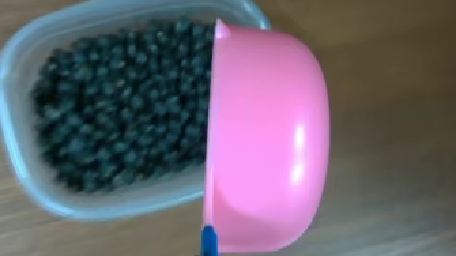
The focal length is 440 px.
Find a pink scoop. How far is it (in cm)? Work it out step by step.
Pixel: (267, 158)
Edge pixels: (262, 251), (274, 32)
Span in the image = √((274 − 262)² + (251 − 32)²) = 219 px
Actual span ≈ 5.6 cm
Distance from the camera = focal length × actual span / span in the image = 440 × 5.6 / 219 = 11.3 cm
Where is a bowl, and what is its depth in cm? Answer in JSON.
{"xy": [200, 2], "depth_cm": 26.4}
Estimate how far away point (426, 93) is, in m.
0.371
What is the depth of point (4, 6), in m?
0.302
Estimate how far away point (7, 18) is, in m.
0.302
